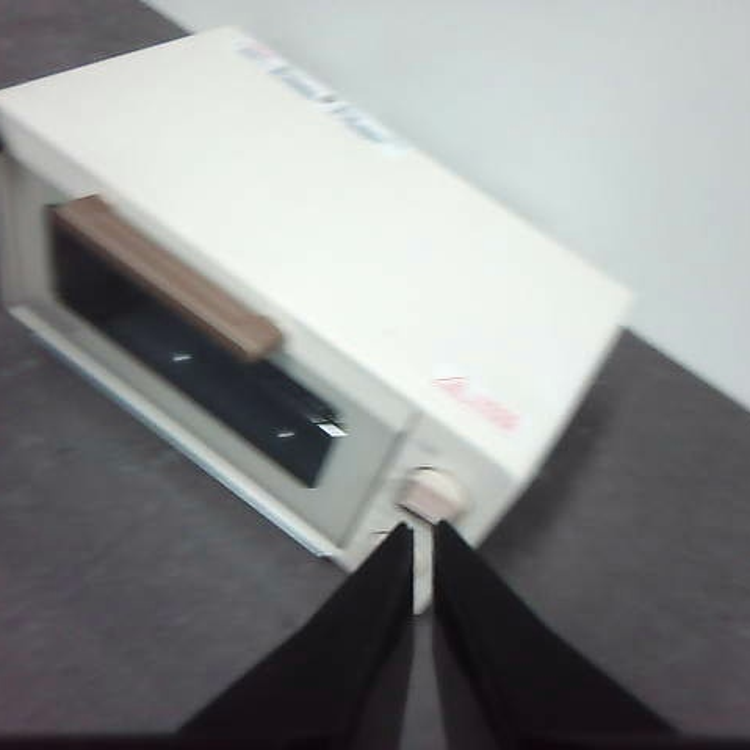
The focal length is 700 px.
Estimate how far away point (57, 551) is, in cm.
44.4
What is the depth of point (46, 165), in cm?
39.3
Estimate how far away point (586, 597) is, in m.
0.567
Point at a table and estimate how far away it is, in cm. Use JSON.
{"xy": [64, 581], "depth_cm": 43.5}
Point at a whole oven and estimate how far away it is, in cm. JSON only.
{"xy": [299, 266], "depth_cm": 38.5}
